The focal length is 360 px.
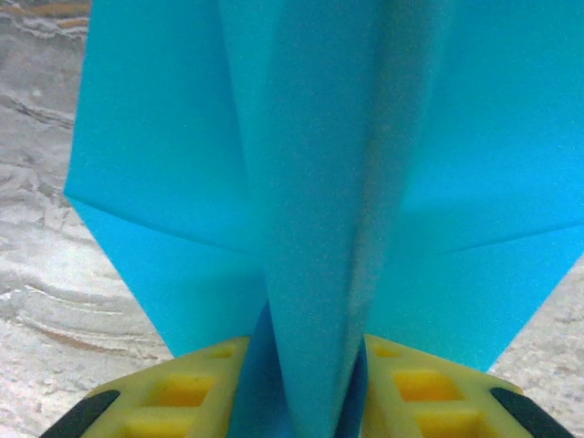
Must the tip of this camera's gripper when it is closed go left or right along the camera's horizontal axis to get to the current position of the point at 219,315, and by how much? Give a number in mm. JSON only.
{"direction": "left", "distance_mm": 20}

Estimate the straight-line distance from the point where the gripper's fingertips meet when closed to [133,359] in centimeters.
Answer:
4.5

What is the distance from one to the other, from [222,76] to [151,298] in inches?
2.12

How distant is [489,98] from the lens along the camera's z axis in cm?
7.3

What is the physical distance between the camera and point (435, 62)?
0.070 m

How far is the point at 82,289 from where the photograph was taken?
89mm

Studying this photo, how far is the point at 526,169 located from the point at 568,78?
2.0cm

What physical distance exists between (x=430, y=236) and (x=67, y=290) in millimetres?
89

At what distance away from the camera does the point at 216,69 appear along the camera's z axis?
0.071 metres

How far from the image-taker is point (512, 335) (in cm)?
8.9

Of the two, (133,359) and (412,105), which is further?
(133,359)

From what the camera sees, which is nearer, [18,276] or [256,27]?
[256,27]

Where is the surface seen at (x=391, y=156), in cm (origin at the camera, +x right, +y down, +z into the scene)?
(1.9, -1.3, 7.4)

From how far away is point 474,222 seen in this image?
80 millimetres

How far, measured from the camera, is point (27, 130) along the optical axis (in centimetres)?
7.9

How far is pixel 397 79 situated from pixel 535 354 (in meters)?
0.080

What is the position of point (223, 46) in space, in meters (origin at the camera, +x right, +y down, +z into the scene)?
(-0.014, -0.034, 0.070)

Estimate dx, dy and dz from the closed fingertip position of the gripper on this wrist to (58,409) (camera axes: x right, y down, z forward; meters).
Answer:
(-0.068, 0.018, 0.006)

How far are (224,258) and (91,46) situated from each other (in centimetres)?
5.3

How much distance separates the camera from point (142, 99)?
74 millimetres

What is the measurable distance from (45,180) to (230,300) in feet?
0.167

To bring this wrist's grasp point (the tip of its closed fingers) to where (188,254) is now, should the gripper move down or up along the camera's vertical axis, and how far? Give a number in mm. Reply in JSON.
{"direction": "up", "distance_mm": 27}

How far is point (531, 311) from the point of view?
87 millimetres

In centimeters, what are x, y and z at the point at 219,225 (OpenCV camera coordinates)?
(-1.7, 0.1, 8.1)
